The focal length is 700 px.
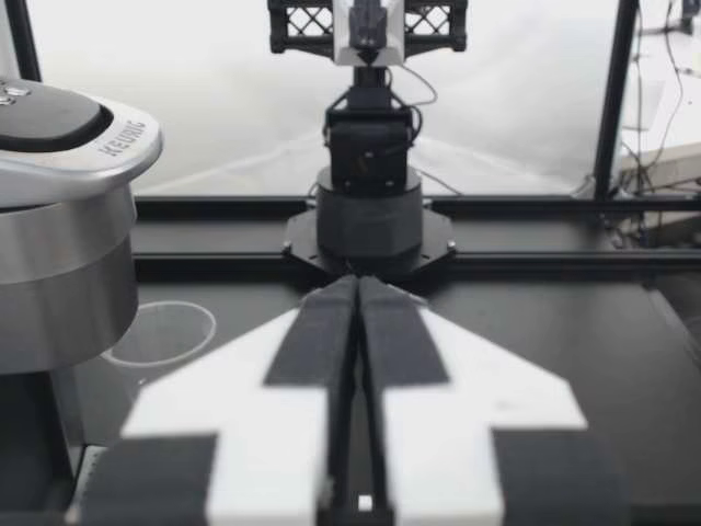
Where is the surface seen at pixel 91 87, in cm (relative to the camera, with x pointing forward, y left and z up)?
(89.4, 36.0, 22.1)

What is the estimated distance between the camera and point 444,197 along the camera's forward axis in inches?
33.78

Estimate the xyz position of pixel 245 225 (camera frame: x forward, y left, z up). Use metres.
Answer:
(0.818, 0.148, 0.040)

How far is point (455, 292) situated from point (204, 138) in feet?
1.404

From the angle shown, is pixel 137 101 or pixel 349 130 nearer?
pixel 349 130

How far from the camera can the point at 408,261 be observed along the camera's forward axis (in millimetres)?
689

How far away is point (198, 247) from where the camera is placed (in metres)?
0.773

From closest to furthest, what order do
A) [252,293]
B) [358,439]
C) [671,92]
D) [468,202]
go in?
[358,439] → [252,293] → [468,202] → [671,92]

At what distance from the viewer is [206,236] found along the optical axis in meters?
0.794

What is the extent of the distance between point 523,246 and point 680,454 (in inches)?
12.51

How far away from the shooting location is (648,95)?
107.0 centimetres

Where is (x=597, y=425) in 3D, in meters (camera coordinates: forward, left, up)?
(0.528, -0.170, -0.126)

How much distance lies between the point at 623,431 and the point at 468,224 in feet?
1.154

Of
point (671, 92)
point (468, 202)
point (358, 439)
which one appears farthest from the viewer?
point (671, 92)

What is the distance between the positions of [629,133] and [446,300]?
517 millimetres

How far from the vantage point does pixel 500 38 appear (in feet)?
2.862

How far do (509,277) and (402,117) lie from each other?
204mm

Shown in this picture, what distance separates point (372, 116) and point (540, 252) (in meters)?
0.240

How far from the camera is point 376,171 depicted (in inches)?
25.24

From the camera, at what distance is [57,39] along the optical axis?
0.865 meters

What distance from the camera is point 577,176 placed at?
3.137ft

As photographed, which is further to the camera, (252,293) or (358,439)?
(252,293)

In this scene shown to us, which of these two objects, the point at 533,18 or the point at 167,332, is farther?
the point at 533,18
